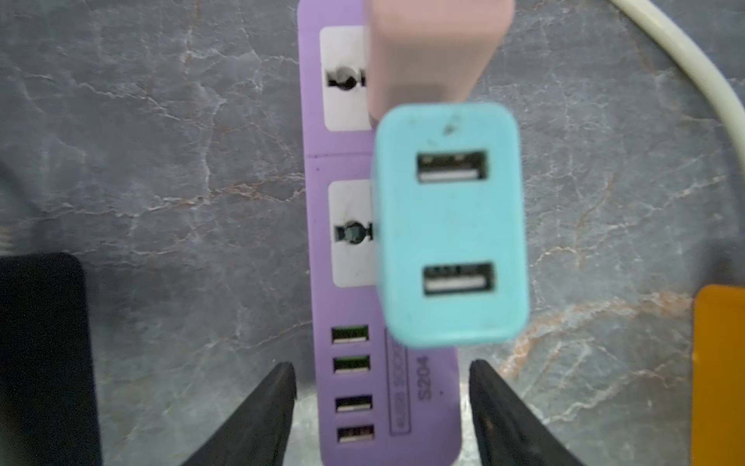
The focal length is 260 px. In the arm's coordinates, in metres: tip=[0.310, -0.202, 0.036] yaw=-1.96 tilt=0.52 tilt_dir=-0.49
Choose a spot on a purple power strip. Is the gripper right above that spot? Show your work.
Purple power strip: pixel (350, 311)
Where the gripper would land: (375, 380)
Offset right in the picture ≈ -0.009 m
Offset up in the picture ≈ 0.024 m
Picture right, in the arm's axes = (cos(yaw), sin(yaw)) = (cos(-1.96), sin(-1.96)) = (-0.379, -0.925)
Picture up, in the arm's axes = (-sin(yaw), cos(yaw)) = (0.925, -0.379)
Move = offset right × picture right + offset up × picture up = -0.009 × (-0.379, -0.925) + 0.024 × (0.925, -0.379) = (0.026, -0.001) m
Goal = tip + move = (0.310, -0.202) + (0.026, -0.001) = (0.336, -0.203) m
Length of the move = √(0.026² + (-0.001)²) = 0.026 m
Lined up (within 0.02 m)? 0.026 ≥ 0.02, so no
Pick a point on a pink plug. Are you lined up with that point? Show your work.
Pink plug: pixel (435, 44)
Where the gripper would land: (375, 380)
Offset right in the picture ≈ 0.008 m
Offset up in the picture ≈ 0.079 m
Picture right, in the arm's axes = (cos(yaw), sin(yaw)) = (cos(-1.96), sin(-1.96)) = (-0.379, -0.925)
Picture up, in the arm's axes = (-sin(yaw), cos(yaw)) = (0.925, -0.379)
Move = offset right × picture right + offset up × picture up = 0.008 × (-0.379, -0.925) + 0.079 × (0.925, -0.379) = (0.070, -0.037) m
Goal = tip + move = (0.310, -0.202) + (0.070, -0.037) = (0.380, -0.239) m
Length of the move = √(0.070² + (-0.037)²) = 0.079 m
Lined up (within 0.02 m)? 0.079 ≥ 0.02, so no
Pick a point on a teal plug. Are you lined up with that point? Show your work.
Teal plug: pixel (449, 225)
Where the gripper would land: (375, 380)
Offset right in the picture ≈ 0.009 m
Offset up in the picture ≈ 0.048 m
Picture right, in the arm's axes = (cos(yaw), sin(yaw)) = (cos(-1.96), sin(-1.96)) = (-0.379, -0.925)
Picture up, in the arm's axes = (-sin(yaw), cos(yaw)) = (0.925, -0.379)
Move = offset right × picture right + offset up × picture up = 0.009 × (-0.379, -0.925) + 0.048 × (0.925, -0.379) = (0.041, -0.027) m
Goal = tip + move = (0.310, -0.202) + (0.041, -0.027) = (0.351, -0.229) m
Length of the move = √(0.041² + (-0.027)²) = 0.049 m
Lined up (within 0.02 m)? 0.049 ≥ 0.02, so no
